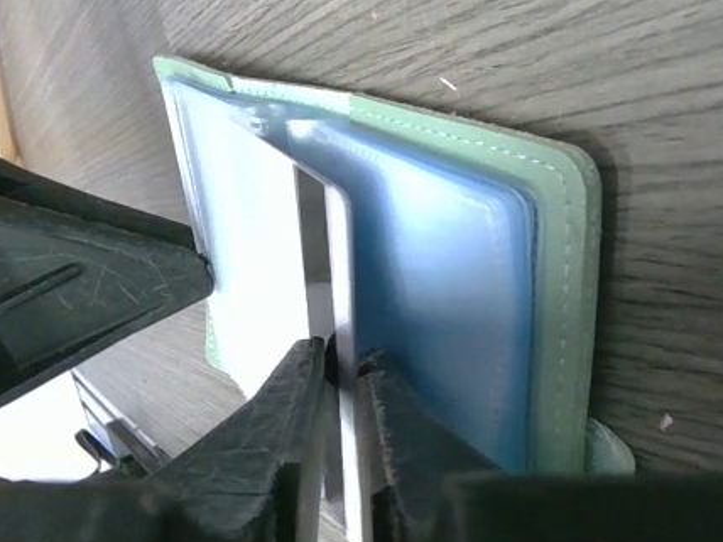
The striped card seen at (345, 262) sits 13 cm from the camera.
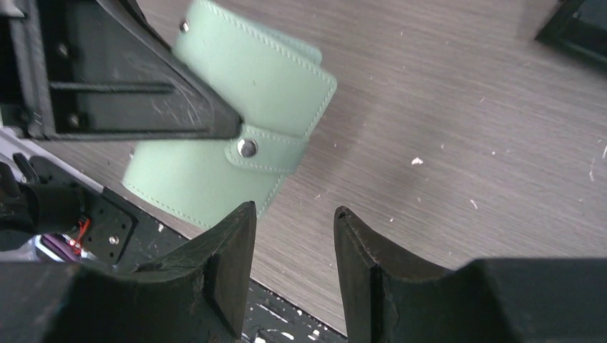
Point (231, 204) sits 17 cm from the camera.
